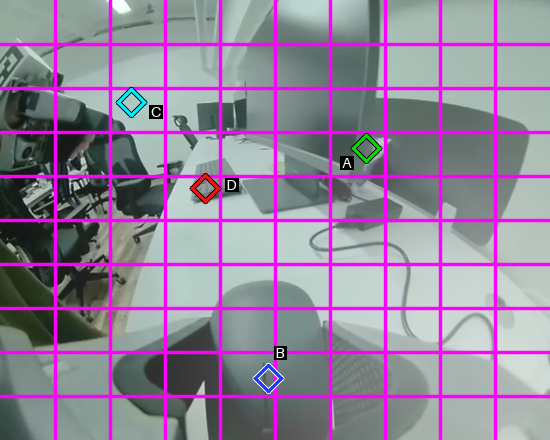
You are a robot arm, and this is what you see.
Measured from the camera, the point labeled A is 6.6 inches away.
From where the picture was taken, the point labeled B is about 1.8 inches away.
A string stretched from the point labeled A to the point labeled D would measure 15.8 inches.
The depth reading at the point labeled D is 17.9 inches.
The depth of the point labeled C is 97.2 inches.
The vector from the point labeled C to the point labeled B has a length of 169.4 inches.
